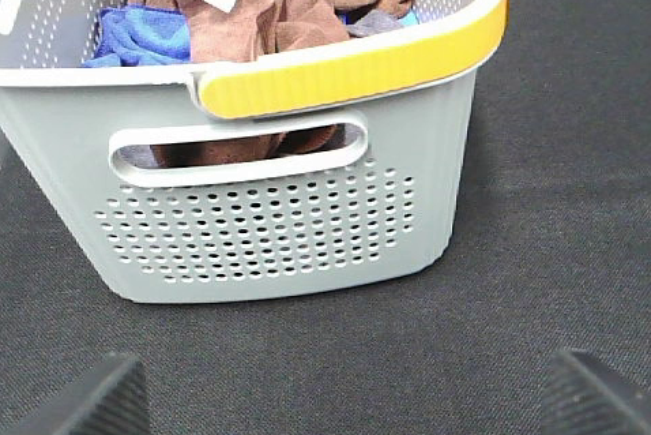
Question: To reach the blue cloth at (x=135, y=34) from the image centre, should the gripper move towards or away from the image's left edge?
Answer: towards

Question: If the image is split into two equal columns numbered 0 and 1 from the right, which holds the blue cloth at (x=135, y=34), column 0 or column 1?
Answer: column 1

